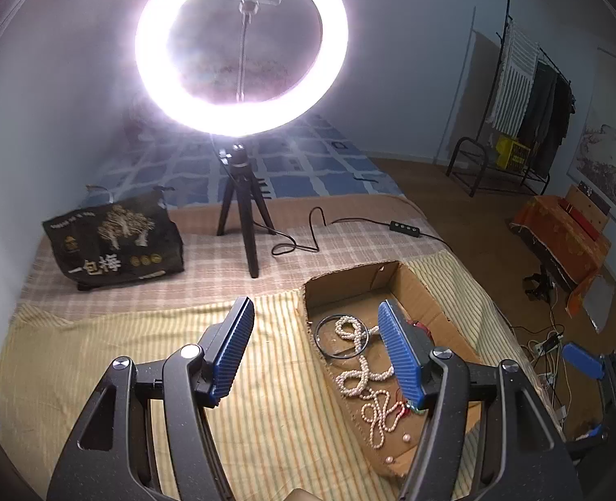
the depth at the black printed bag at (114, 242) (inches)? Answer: The camera is 11.8in from the black printed bag at (114, 242).
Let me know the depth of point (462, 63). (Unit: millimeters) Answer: Depth: 1299mm.
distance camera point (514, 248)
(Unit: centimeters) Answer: Close to 114.5cm.
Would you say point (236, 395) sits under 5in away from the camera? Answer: No
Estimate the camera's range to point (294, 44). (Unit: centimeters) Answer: The camera is 22.2cm from point (294, 44).
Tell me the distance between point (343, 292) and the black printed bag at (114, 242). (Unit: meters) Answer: roughly 0.360m
